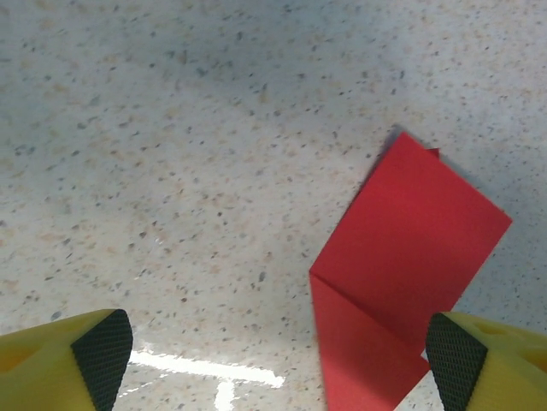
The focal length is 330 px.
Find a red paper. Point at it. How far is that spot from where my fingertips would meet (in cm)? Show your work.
Where the fingertips would meet: at (278, 327), depth ≈ 9.3 cm
Red paper: at (408, 244), depth ≈ 21.0 cm
Ahead = object depth - fingertip depth = 21.0 - 9.3 = 11.7 cm
Right of the fingertips ≈ 8.5 cm
Down from the fingertips ≈ -0.9 cm
Total distance = sqrt(ahead^2 + right^2 + down^2) = sqrt(11.7^2 + 8.5^2 + (-0.9)^2) = 14.5 cm
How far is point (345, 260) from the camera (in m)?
0.196
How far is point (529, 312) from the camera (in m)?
0.278
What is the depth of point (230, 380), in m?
0.179
